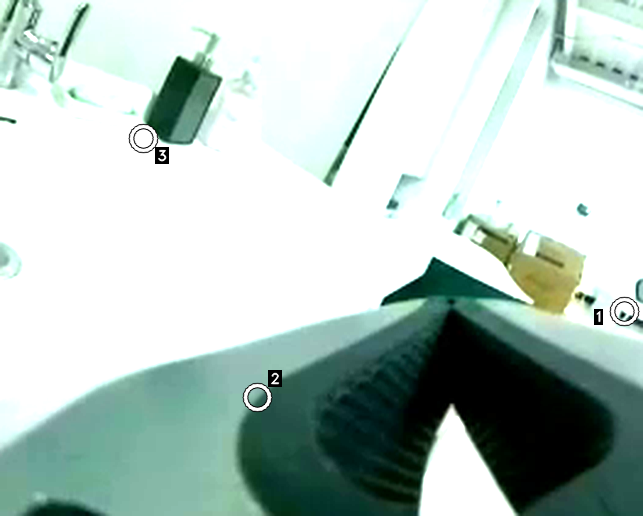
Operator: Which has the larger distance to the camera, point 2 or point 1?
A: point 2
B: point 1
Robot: B: point 1
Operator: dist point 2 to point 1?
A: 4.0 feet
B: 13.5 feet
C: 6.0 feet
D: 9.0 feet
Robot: B: 13.5 feet
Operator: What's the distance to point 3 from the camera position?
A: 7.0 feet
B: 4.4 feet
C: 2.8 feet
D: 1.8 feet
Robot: D: 1.8 feet
